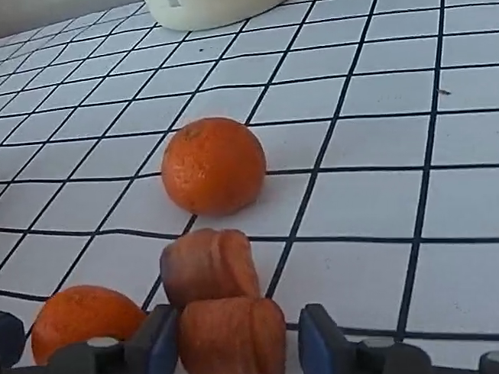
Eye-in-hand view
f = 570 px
The orange at (215, 163) is at a depth of 21.9 centimeters.
In reality, the orange at (215, 163) is 4.2 centimeters wide.
